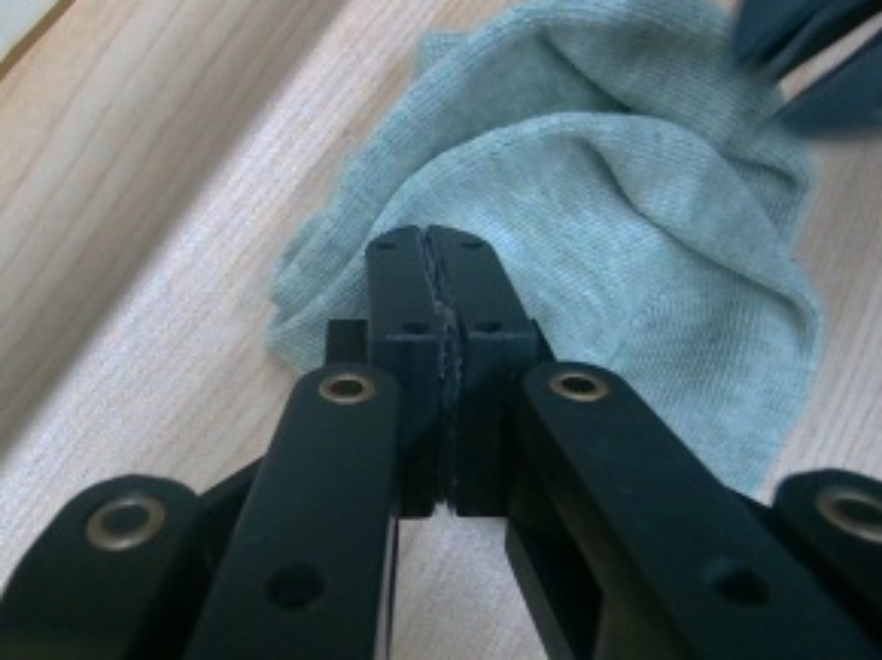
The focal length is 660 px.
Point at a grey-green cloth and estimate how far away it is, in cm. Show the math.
Pixel: (579, 141)
Opposite edges: (367, 143), (795, 261)
Apparent span = sqrt((795 - 367)^2 + (261 - 143)^2) = 444 px
Actual span ≈ 7.4 cm
Depth = focal length * actual span / apparent span = 660 * 7.4 / 444 = 11.0 cm
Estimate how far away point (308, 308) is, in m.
0.110
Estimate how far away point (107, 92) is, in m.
0.125
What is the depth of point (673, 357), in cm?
11.6
